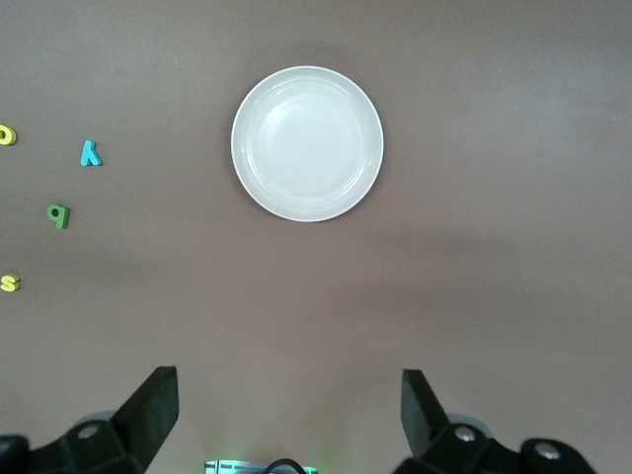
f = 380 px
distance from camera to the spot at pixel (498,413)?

About 0.63 meters

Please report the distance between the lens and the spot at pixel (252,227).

About 0.55 meters

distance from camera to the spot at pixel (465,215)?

About 0.55 meters

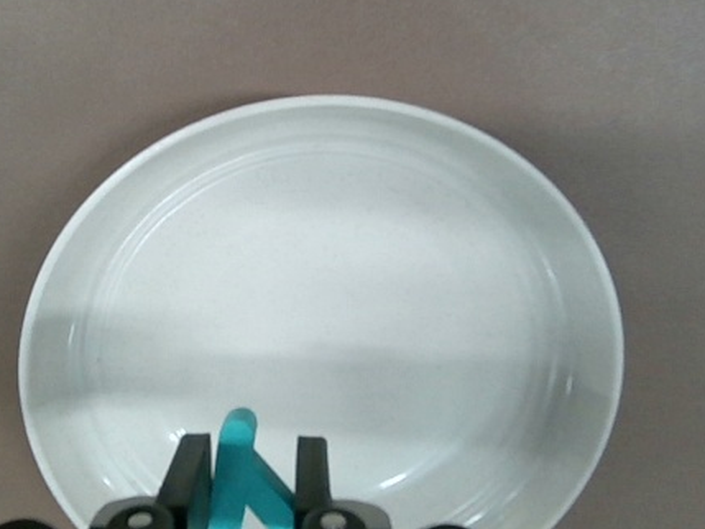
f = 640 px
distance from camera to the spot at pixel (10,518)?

About 0.24 meters

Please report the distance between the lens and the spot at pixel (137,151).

About 0.20 meters

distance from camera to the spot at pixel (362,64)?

About 0.20 meters

